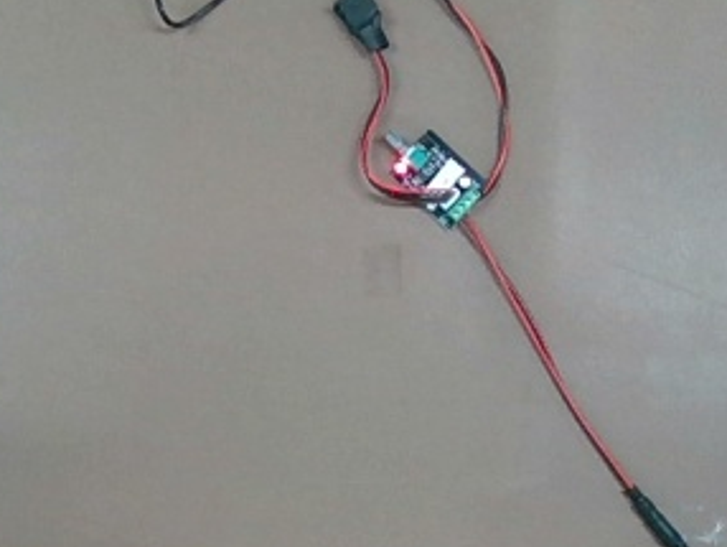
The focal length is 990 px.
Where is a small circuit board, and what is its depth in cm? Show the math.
Position in the image: (425, 169)
Edge pixels: (407, 146), (472, 210)
Size in pixels = √((472 - 407)² + (210 - 146)²) = 91 px
Physical size ≈ 5.3 cm
Distance = focal length × physical size / size in pixels = 990 × 5.3 / 91 = 57.7 cm
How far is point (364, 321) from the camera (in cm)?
59.0
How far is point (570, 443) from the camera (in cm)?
60.0
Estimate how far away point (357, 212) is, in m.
0.583
